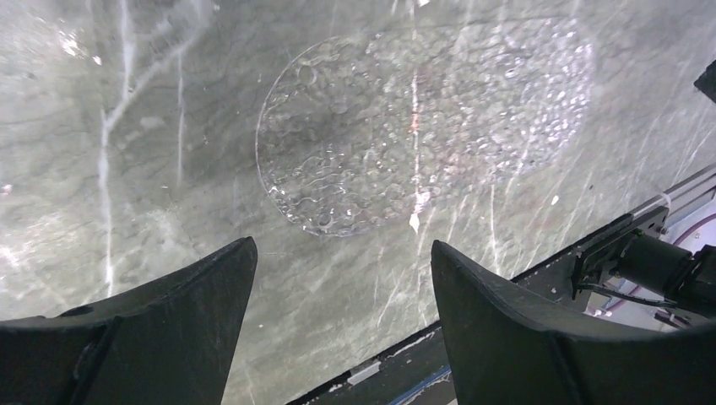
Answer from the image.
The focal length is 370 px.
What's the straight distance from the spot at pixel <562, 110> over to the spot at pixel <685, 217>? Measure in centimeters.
44.0 cm.
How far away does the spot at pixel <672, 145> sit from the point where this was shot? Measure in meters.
0.455 m.
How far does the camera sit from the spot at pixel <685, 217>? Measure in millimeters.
568 mm.
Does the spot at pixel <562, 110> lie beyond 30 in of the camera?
No.
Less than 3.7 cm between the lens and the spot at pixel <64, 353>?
No.
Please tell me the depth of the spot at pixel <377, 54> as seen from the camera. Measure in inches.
7.9 in.
